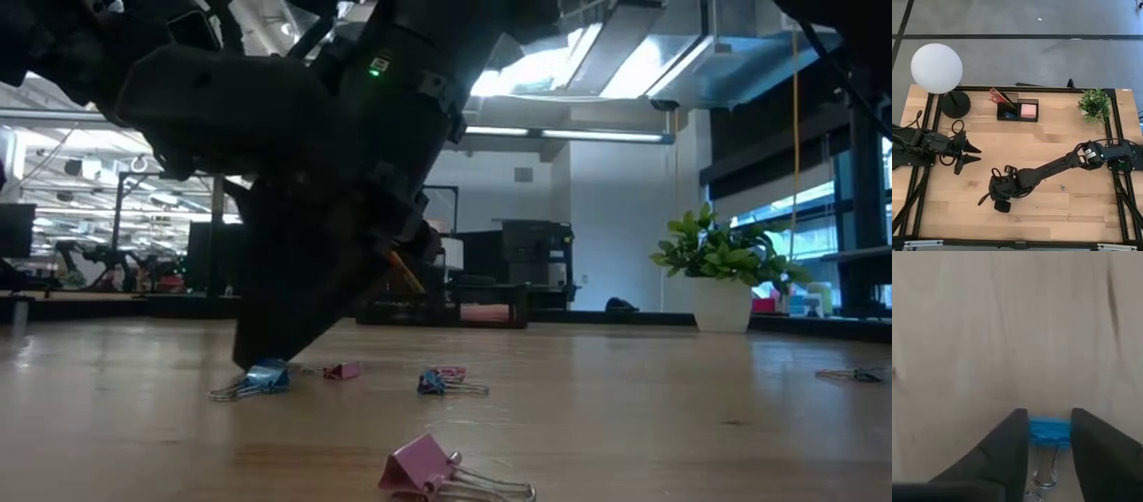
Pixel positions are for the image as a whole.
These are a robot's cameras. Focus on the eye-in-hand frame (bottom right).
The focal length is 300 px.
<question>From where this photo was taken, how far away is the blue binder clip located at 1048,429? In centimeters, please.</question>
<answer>I'd say 9.6 centimeters.</answer>
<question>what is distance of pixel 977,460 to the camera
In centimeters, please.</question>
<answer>Around 6.7 centimeters.</answer>
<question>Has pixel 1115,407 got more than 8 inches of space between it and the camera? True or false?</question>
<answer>false</answer>
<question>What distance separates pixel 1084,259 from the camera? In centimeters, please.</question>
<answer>10.0 centimeters from the camera.</answer>
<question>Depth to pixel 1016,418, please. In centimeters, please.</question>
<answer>Close to 9.2 centimeters.</answer>
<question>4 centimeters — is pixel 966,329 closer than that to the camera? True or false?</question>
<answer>false</answer>
